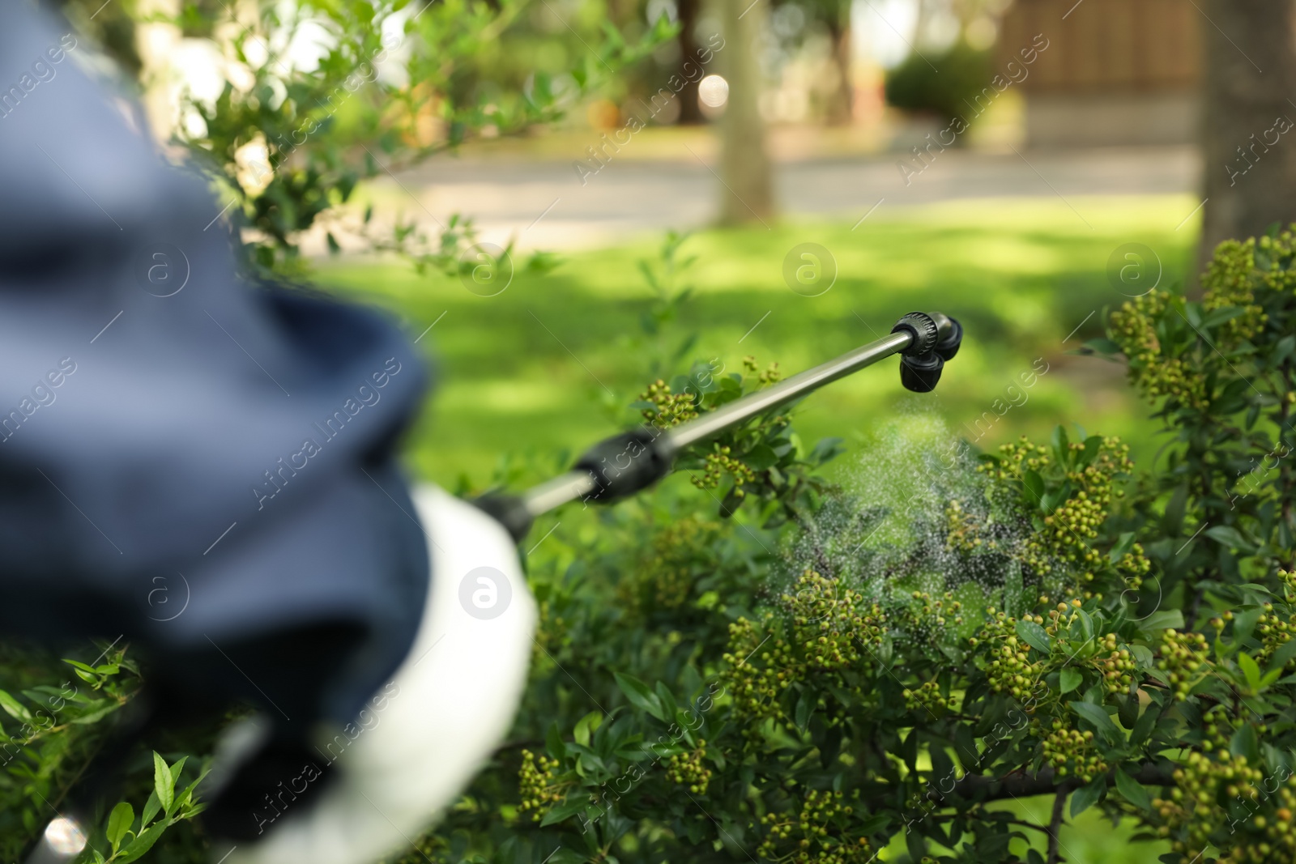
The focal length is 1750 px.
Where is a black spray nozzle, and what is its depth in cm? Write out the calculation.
Location: (927, 349)
Endpoints: (914, 391), (939, 312)
Size in the image = √((939 − 914)² + (391 − 312)²) = 83 px
Physical size ≈ 4.8 cm
Distance = focal length × physical size ÷ size in the image = 1750 × 4.8 ÷ 83 = 101.2 cm
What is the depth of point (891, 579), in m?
1.09
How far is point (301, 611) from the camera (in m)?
0.69
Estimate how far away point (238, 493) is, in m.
0.69
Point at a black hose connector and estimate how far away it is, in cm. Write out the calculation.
Location: (626, 464)
Endpoints: (586, 496), (669, 446)
Size in the image = √((669 − 586)² + (496 − 446)²) = 97 px
Physical size ≈ 4.6 cm
Distance = focal length × physical size ÷ size in the image = 1750 × 4.6 ÷ 97 = 83.0 cm
